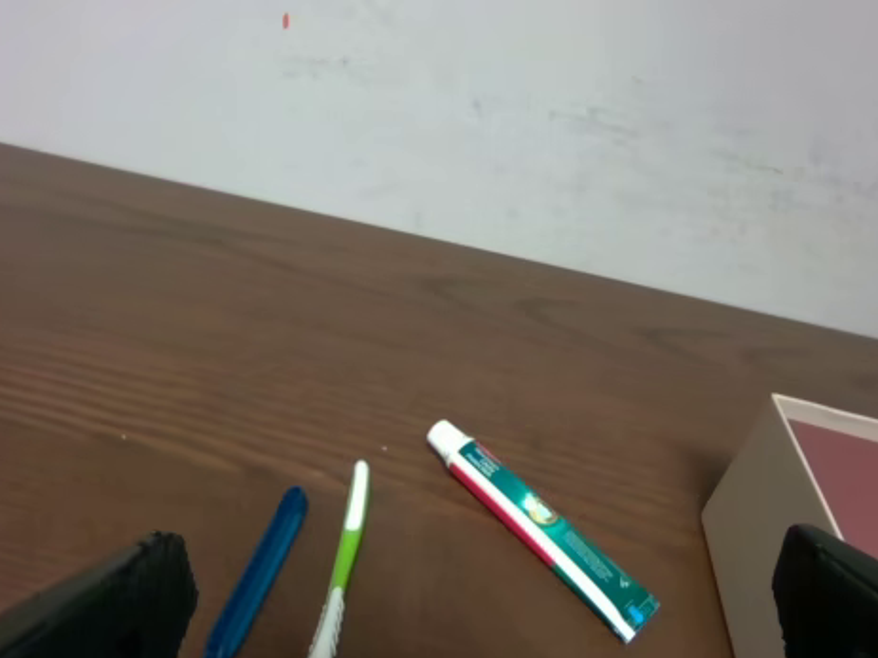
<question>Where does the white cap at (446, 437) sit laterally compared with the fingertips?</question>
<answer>0.5 in to the left</answer>
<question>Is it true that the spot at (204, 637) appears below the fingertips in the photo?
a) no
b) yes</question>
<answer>b</answer>
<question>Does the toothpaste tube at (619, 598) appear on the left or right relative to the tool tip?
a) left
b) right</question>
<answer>b</answer>
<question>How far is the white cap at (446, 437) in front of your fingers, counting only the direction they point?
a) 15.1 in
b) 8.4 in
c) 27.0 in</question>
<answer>b</answer>
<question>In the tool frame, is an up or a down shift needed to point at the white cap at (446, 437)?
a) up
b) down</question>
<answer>b</answer>
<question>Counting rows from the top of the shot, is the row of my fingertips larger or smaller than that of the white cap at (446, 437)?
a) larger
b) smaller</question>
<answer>a</answer>
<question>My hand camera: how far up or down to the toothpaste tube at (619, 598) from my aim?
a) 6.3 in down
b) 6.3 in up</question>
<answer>a</answer>
